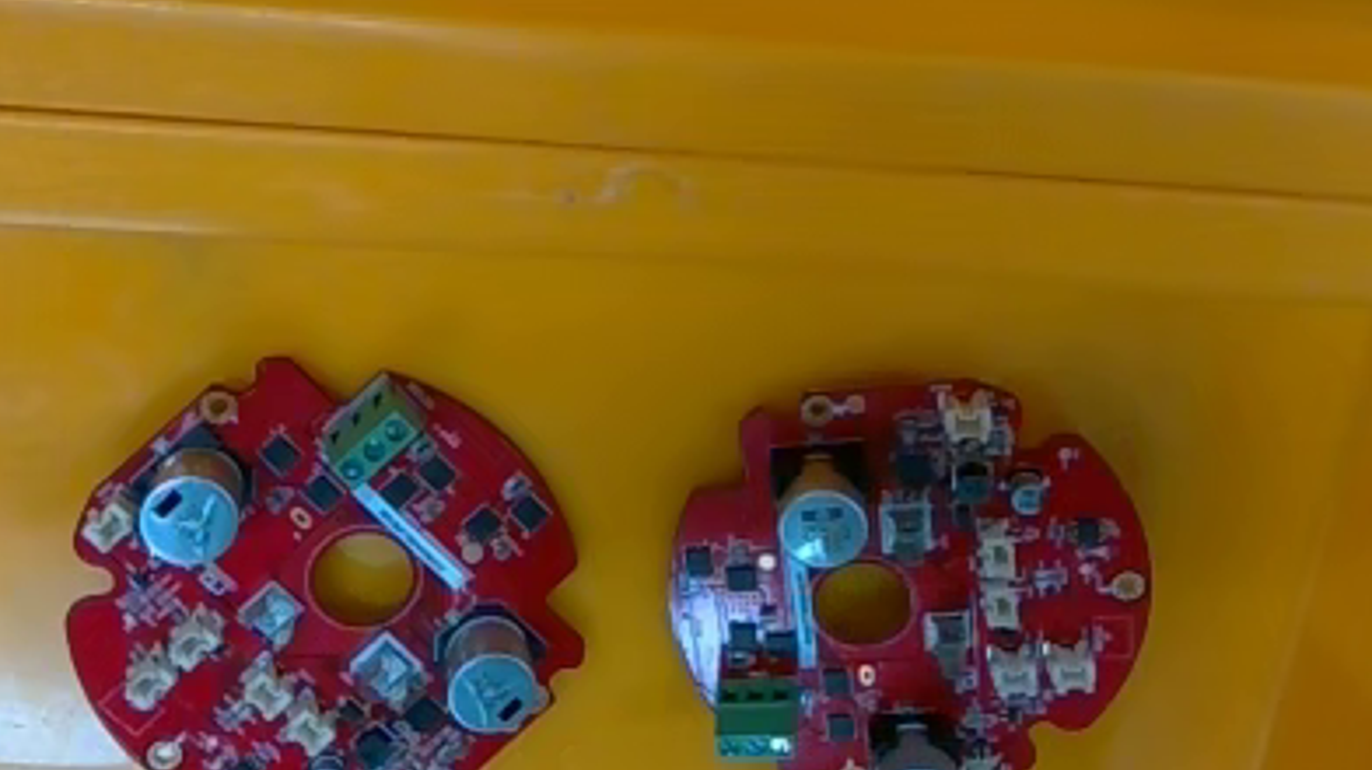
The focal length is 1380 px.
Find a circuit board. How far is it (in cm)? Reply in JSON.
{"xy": [211, 645], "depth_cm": 25.1}
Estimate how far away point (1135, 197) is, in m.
0.181
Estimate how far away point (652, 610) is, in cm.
27.1
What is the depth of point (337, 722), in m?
0.258
